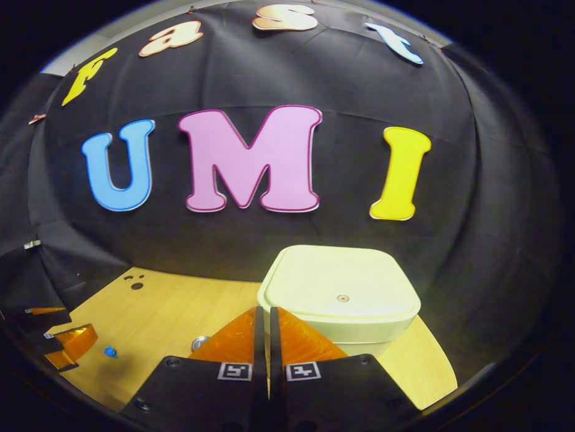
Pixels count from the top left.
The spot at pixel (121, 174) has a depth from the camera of seventeen inches.
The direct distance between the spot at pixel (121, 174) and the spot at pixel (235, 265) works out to nineteen inches.
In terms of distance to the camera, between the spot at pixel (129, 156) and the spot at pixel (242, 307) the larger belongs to the spot at pixel (242, 307).
